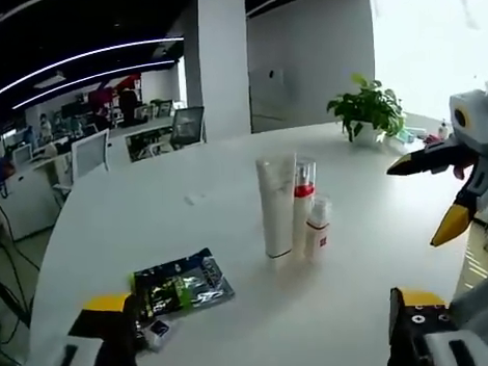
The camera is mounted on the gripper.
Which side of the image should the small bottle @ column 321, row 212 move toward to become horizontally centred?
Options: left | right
left
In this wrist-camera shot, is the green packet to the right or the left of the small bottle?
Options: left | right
left
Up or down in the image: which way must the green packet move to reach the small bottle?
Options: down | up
up
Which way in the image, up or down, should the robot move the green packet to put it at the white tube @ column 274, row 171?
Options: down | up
up
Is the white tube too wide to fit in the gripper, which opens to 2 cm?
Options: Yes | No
Yes
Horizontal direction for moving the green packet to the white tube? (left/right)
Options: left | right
right
